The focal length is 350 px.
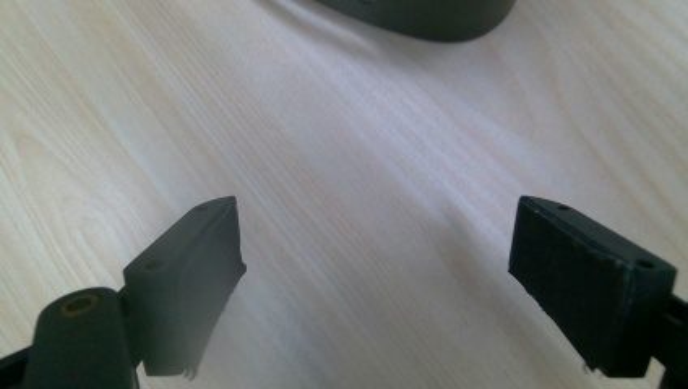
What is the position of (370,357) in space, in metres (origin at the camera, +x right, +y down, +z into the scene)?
(0.011, 0.065, 0.141)

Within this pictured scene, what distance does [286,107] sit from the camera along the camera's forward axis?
147 mm

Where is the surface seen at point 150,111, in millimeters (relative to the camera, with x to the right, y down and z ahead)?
(-84, -36, 153)

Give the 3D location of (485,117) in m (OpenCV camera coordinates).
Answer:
(0.056, -0.030, 0.138)

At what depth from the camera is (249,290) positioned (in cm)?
14.7

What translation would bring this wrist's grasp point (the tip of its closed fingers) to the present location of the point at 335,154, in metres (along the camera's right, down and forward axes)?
(-0.012, -0.023, 0.032)

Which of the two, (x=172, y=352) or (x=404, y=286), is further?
(x=404, y=286)

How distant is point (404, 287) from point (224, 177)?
0.087 metres

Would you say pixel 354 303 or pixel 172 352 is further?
pixel 354 303

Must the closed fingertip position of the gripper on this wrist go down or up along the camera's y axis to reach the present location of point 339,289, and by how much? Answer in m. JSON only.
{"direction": "down", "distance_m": 0.032}

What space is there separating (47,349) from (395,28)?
5.54 inches

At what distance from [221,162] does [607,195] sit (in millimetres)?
153

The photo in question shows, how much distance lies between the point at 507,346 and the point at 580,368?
2.7cm

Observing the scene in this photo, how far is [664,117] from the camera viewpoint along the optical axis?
13.1 centimetres

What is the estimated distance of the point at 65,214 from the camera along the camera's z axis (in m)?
0.156

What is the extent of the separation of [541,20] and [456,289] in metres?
0.110

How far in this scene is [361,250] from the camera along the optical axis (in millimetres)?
142

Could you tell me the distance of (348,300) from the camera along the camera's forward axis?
142 millimetres

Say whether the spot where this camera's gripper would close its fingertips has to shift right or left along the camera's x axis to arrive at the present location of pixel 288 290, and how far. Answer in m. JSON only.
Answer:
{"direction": "left", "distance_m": 0.032}

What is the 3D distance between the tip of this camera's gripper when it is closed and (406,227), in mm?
33

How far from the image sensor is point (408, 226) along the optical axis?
140mm

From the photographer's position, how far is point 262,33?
149mm

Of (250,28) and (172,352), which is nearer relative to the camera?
(172,352)

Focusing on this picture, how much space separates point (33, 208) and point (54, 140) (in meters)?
0.032

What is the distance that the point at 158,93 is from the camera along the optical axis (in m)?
0.153
